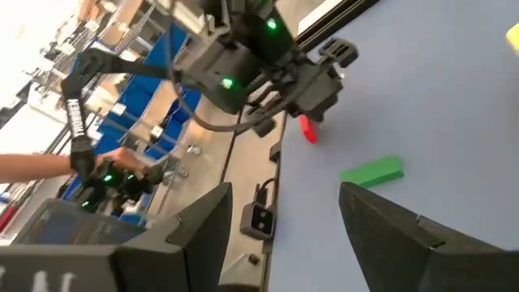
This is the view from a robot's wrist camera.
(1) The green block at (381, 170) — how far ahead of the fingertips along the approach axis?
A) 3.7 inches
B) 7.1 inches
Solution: B) 7.1 inches
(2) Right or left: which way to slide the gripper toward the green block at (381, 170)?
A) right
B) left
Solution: A) right
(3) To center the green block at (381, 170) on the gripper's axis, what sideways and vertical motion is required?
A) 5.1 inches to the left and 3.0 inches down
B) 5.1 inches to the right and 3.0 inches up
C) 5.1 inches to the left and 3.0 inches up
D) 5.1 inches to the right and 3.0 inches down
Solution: D) 5.1 inches to the right and 3.0 inches down
